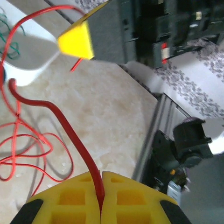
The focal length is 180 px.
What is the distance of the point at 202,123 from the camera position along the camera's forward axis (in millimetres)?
405

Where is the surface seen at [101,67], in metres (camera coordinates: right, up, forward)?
(-0.035, 0.140, 0.583)

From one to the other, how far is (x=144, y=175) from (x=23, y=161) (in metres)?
0.278

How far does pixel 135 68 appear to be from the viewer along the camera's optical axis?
2.338 ft

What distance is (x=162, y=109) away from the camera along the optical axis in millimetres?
656

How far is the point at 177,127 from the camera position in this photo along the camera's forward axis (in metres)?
0.433

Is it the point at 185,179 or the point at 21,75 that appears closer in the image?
the point at 21,75

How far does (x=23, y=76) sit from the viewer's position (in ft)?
1.118

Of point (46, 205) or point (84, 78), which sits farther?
point (84, 78)

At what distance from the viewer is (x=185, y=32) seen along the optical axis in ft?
0.633

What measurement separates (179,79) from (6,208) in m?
0.637

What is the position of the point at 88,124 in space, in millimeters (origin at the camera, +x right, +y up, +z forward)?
(-57, -30, 427)

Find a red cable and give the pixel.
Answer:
(70,135)

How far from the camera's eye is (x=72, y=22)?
2.269 feet

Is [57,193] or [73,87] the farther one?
[73,87]

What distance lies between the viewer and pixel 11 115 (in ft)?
1.091

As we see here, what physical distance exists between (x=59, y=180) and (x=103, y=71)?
368 millimetres

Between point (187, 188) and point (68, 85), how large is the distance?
0.416m
